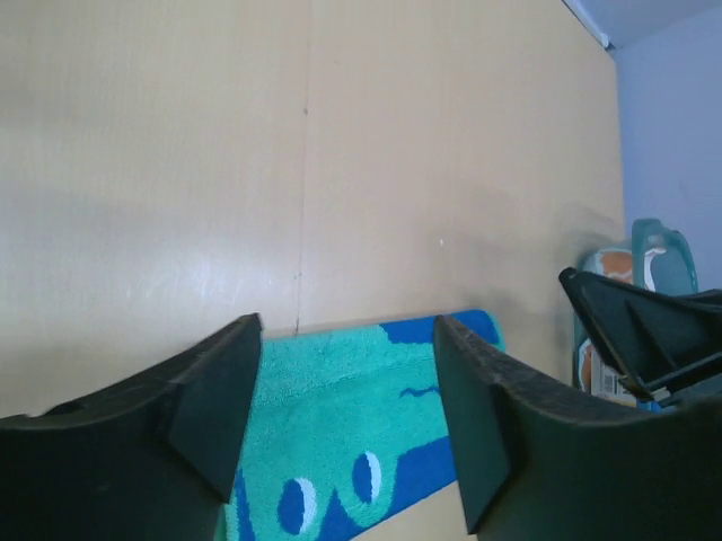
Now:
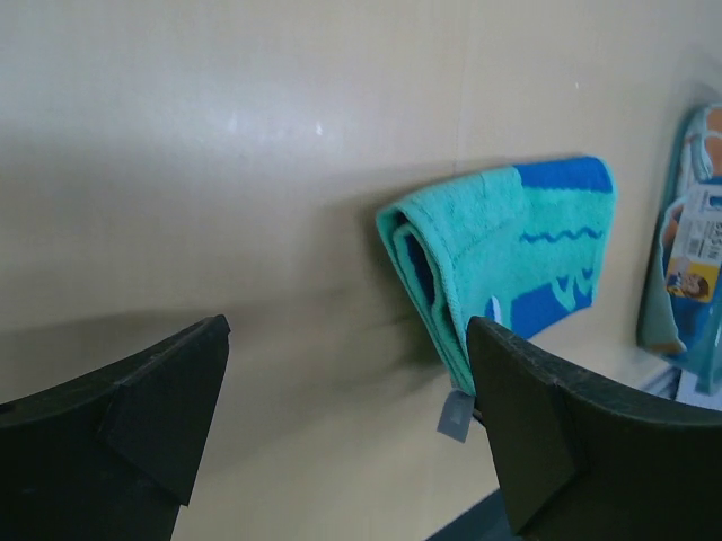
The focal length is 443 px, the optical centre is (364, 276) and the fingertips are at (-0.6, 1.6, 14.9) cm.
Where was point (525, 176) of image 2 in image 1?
[391, 332]
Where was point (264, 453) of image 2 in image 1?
out of view
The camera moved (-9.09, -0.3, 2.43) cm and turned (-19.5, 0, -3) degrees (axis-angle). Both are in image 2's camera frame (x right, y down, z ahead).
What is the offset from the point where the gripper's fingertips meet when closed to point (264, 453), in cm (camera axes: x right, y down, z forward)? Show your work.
In image 1: out of view, so can't triangulate
Depth ≈ 20.7 cm
Right of the camera = (x - centre x) * depth / focal length = (264 - 364) * 20.7 / 443 = -4.7 cm
Down from the camera = (y - centre y) * depth / focal length = (453 - 276) * 20.7 / 443 = 8.3 cm
From the fingertips = (right, down, depth) - fingertips = (-4.7, 8.3, 20.7) - (-0.6, 1.6, 14.9) = (-4.1, 6.7, 5.8) cm
Between the fingers? no
